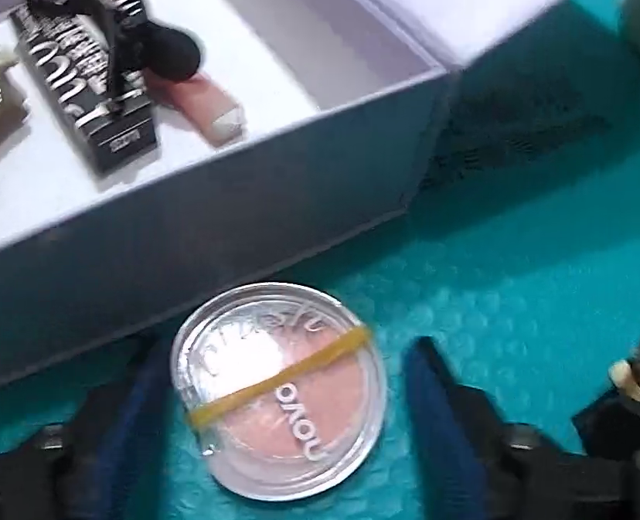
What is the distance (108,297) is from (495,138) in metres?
0.150

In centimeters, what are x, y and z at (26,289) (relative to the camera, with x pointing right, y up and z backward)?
(-6.1, -0.7, -8.6)

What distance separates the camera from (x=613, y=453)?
4.18 inches

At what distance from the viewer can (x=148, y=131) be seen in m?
0.149

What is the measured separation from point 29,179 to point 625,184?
0.774 feet

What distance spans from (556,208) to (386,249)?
70mm

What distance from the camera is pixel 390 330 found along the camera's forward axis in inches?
5.21

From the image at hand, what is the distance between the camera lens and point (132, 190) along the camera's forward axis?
80mm

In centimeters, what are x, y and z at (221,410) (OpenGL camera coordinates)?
(-2.3, -3.6, -10.7)

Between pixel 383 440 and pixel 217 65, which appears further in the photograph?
pixel 217 65

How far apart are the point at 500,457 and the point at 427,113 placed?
8.0 centimetres

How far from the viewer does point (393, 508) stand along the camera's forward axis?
4.24 inches

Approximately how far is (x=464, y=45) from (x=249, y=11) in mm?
125

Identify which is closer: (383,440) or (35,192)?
(383,440)

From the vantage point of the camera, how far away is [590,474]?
0.070m

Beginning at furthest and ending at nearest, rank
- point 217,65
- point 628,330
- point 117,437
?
point 217,65 > point 628,330 > point 117,437

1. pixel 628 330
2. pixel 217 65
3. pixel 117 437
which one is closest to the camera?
pixel 117 437

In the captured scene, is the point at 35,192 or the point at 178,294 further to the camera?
the point at 35,192

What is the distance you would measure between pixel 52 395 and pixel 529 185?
173 mm

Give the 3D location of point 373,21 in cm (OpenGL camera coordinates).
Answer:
(1.6, 6.4, -11.7)

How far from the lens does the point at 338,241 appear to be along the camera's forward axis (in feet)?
0.470

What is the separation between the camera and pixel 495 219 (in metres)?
0.154

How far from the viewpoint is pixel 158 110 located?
164 mm
